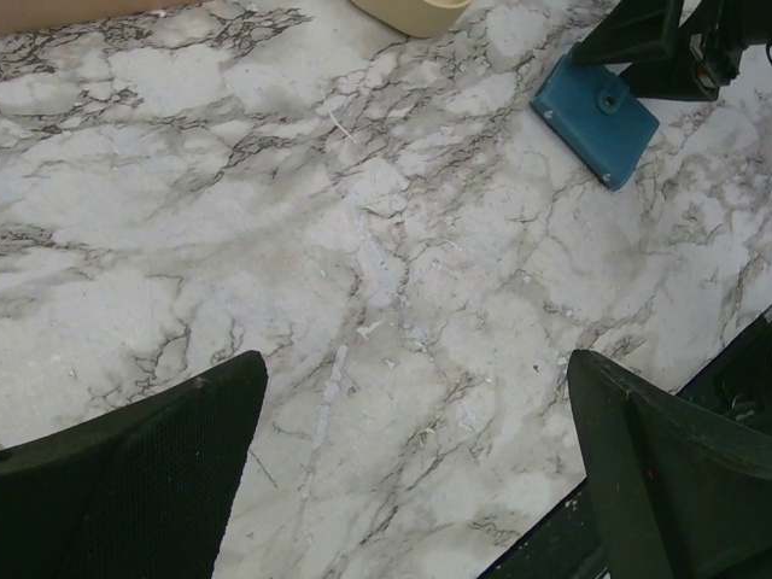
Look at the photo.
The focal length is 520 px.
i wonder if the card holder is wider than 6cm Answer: Yes.
